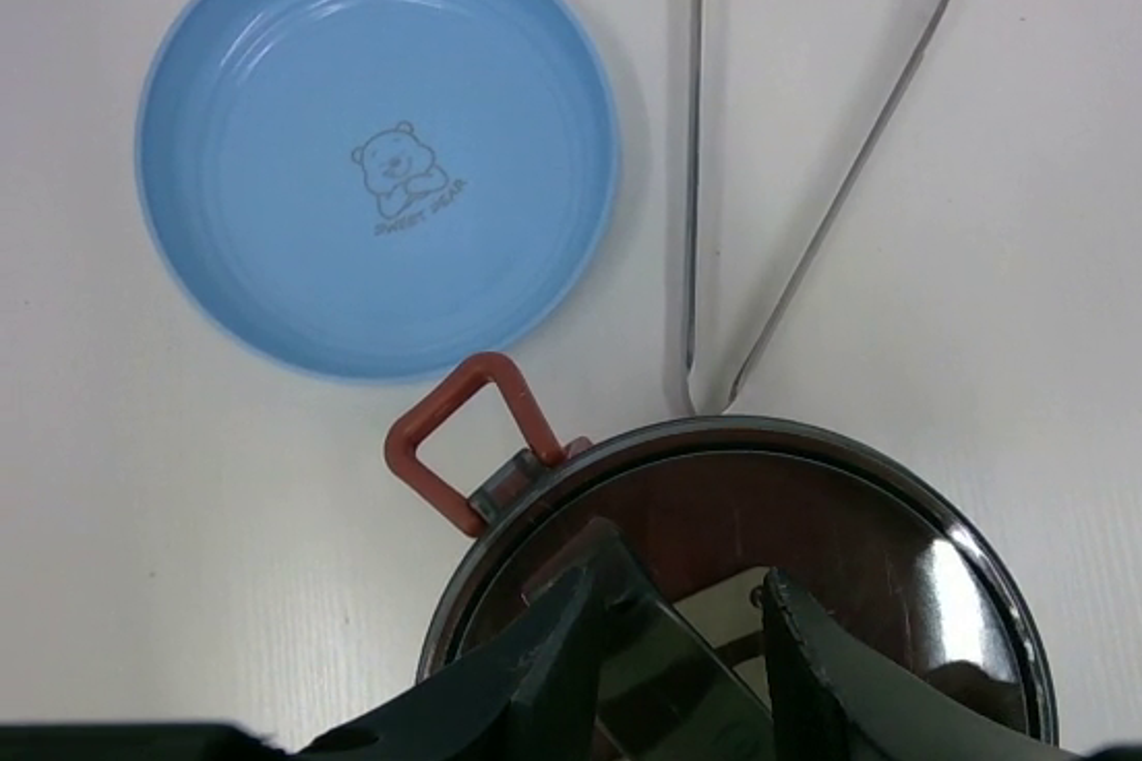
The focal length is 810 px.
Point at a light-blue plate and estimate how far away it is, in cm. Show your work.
Pixel: (379, 164)
Edges: (139, 184), (615, 184)
Apparent span = 615 - 139 = 476 px
Physical span ≈ 19.7 cm
Distance from the camera = focal length * physical span / apparent span = 810 * 19.7 / 476 = 33.5 cm
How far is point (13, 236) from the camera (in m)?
0.352
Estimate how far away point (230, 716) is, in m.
0.344
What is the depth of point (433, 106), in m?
0.355
